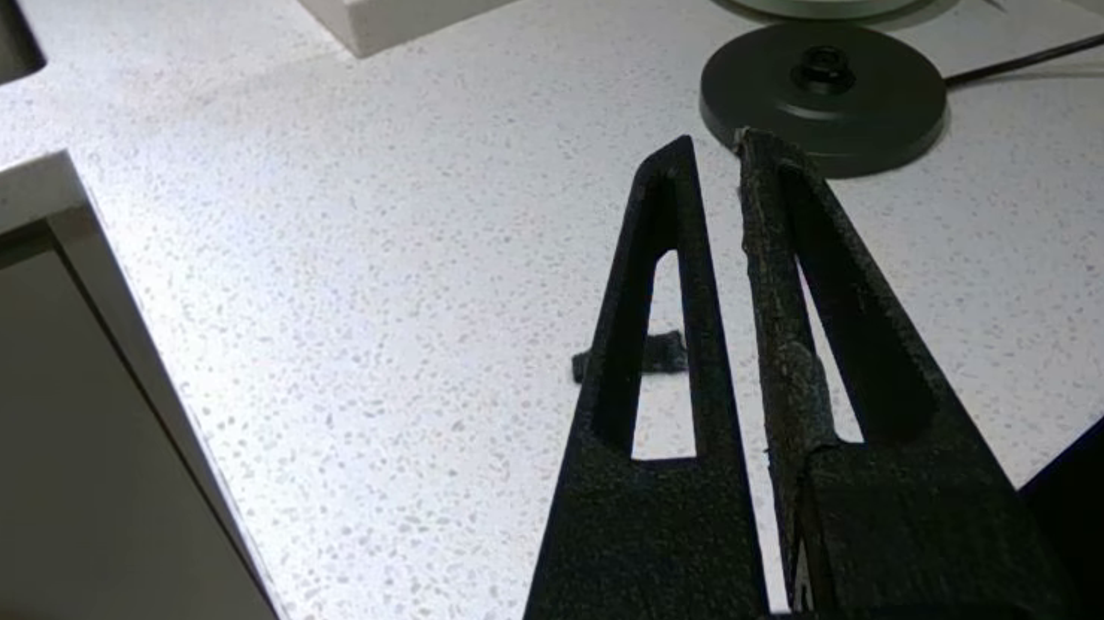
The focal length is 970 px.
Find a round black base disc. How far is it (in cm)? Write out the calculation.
Position in the image: (828, 85)
Edges: (708, 60), (941, 131)
Apparent size = sqrt((941 - 708)**2 + (131 - 60)**2) = 244 px
Actual size ~ 14.0 cm
Depth = focal length * actual size / apparent size = 970 * 14.0 / 244 = 55.7 cm
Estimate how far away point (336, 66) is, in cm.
60.4
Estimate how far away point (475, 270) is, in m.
0.462
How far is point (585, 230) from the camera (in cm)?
48.0
